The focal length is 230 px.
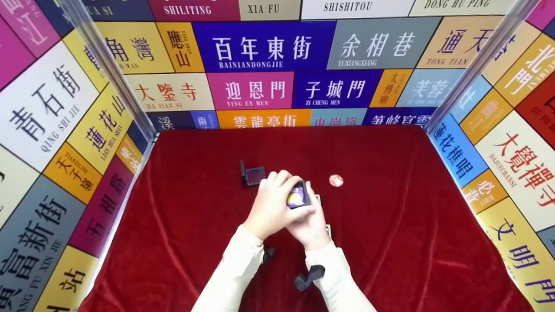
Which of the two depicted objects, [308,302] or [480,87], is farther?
[480,87]

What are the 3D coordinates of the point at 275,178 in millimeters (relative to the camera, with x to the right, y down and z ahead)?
(8, 43, 510)

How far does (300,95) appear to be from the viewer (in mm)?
873

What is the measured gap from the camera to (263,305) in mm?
579

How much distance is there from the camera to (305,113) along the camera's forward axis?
0.94 meters

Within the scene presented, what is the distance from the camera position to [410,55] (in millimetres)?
752

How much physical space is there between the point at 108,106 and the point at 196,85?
294 mm

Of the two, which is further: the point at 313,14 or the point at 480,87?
the point at 480,87

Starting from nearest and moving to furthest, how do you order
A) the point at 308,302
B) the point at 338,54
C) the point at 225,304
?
the point at 225,304 → the point at 308,302 → the point at 338,54

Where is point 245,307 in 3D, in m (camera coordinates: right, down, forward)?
(-0.066, 0.373, 0.577)

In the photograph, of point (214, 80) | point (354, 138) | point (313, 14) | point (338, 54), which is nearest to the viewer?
point (313, 14)

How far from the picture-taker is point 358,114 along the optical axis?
951mm

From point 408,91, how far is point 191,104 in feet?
2.73

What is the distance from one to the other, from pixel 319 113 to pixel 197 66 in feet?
1.63

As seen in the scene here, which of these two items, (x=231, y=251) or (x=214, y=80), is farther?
(x=214, y=80)

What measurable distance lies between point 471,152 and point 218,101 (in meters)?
0.94

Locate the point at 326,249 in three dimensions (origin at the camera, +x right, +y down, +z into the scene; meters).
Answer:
(0.115, 0.188, 0.481)

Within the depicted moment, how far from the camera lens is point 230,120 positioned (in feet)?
3.17

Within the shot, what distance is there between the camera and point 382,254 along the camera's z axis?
25.69 inches

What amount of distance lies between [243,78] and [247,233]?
0.56 m

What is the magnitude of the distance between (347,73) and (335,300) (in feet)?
2.27

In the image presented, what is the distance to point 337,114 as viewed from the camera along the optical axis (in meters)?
0.95

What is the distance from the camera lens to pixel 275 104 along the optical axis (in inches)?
35.53
